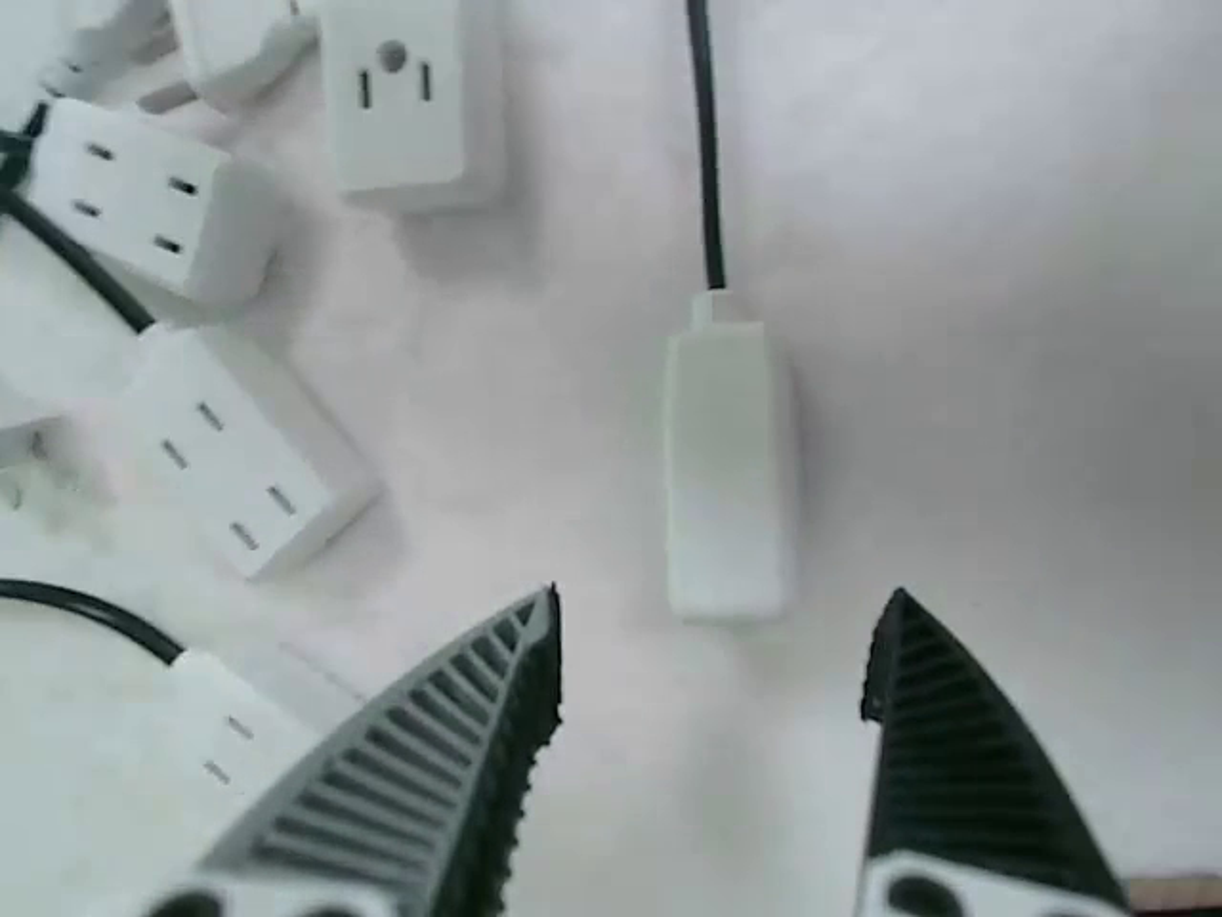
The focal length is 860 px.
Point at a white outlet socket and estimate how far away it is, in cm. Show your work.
Position in the image: (392, 98)
Opposite edges: (326, 108), (502, 101)
Span in the image = √((502 - 326)² + (108 - 101)²) = 176 px
Actual span ≈ 3.3 cm
Depth = focal length × actual span / span in the image = 860 × 3.3 / 176 = 16.1 cm
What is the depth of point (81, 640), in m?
0.214
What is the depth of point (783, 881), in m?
0.174
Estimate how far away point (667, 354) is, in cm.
16.7
